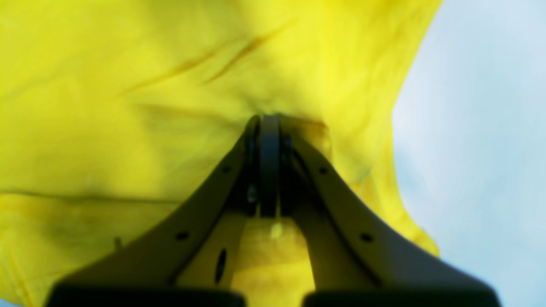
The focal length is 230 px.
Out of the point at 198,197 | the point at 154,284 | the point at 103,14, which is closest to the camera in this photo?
the point at 154,284

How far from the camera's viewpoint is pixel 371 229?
0.061 meters

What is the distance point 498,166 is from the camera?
5.08 inches

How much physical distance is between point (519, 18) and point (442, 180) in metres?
0.085

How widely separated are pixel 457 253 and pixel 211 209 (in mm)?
162

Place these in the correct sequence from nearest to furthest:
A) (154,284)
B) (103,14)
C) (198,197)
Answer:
(154,284) → (198,197) → (103,14)

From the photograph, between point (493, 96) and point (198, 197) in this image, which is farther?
point (493, 96)

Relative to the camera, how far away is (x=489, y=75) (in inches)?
4.57

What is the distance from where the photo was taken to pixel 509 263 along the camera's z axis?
0.147 meters

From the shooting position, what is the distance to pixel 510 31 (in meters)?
0.110

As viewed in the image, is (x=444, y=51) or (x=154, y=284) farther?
(x=444, y=51)

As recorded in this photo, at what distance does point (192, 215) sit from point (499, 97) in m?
0.156

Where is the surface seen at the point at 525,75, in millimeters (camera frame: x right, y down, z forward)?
(127, -39, 116)

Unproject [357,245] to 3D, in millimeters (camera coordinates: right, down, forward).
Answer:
(20, 22, 55)

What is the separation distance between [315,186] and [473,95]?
107 millimetres

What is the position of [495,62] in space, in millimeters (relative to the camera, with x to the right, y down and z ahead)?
(110, -45, 114)

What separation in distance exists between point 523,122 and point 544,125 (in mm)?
13

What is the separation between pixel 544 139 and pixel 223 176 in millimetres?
171

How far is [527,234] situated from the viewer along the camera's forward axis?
0.141 m

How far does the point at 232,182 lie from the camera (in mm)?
77

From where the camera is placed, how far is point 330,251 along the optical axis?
0.067 meters

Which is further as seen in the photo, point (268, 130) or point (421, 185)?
point (421, 185)

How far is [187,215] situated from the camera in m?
0.065
